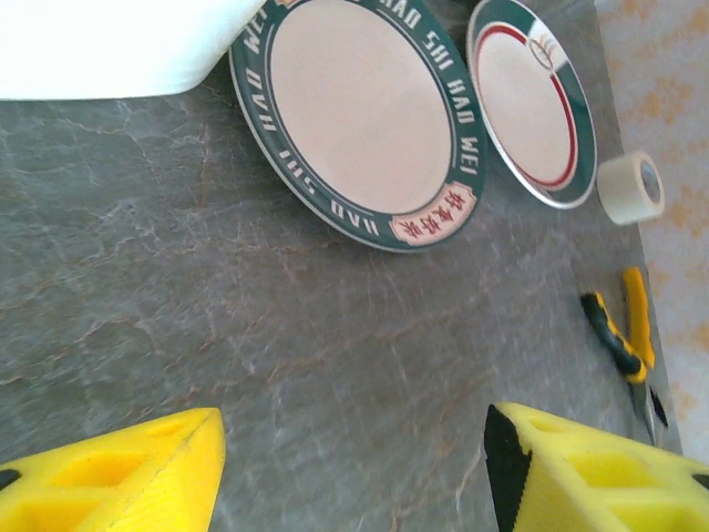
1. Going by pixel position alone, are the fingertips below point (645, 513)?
No
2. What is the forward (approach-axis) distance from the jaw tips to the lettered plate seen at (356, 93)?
20.0 cm
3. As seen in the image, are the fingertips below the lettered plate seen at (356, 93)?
Yes
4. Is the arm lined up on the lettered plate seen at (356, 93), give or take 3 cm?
No
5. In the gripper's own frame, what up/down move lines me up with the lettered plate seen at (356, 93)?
5.3 cm up
